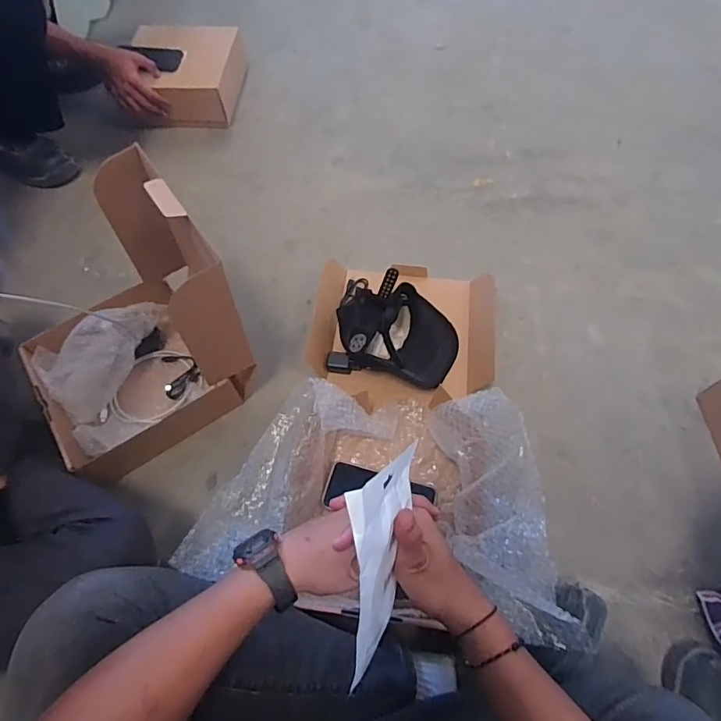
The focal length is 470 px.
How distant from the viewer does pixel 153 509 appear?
0.750m

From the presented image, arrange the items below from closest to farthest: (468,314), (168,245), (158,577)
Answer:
(158,577) < (168,245) < (468,314)

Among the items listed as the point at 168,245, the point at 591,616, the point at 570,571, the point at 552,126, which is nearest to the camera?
the point at 591,616

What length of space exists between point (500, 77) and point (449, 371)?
861 mm

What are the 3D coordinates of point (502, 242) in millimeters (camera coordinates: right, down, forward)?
(293, -244, 966)

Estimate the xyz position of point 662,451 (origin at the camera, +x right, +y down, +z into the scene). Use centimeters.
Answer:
(48.9, 14.7, 75.6)

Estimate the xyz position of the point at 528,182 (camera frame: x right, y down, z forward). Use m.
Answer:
(0.376, -0.397, 1.045)

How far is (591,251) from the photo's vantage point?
3.086 feet

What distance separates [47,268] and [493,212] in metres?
0.949

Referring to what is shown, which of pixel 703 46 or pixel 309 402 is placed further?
pixel 703 46

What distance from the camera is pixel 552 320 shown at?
0.883m

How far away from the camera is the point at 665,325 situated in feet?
2.911

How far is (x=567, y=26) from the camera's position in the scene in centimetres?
129.3

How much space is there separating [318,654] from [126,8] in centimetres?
177.2

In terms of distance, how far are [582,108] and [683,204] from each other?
36.8 centimetres

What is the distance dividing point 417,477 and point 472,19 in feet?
4.186

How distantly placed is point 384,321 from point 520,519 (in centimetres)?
37.6

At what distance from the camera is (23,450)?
688mm

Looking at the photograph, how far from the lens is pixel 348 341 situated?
2.621ft

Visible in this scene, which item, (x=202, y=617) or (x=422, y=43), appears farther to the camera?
(x=422, y=43)

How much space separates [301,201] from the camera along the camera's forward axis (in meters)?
1.051

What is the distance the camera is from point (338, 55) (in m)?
1.255

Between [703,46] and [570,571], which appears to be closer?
[570,571]
